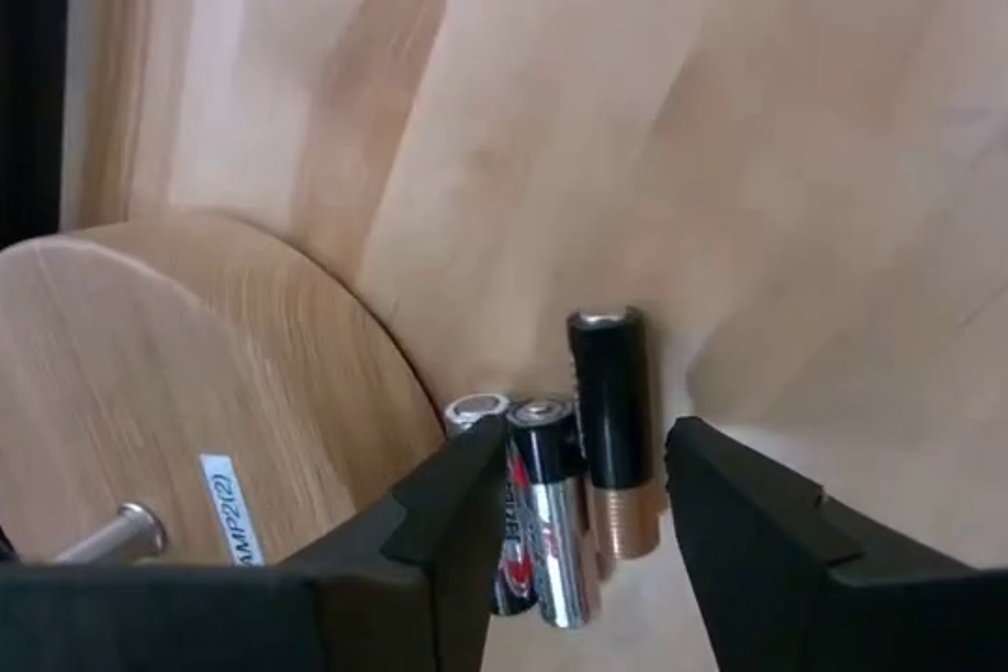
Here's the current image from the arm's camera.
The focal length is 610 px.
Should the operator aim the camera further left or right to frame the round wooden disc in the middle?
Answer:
left
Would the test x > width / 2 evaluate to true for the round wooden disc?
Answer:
no
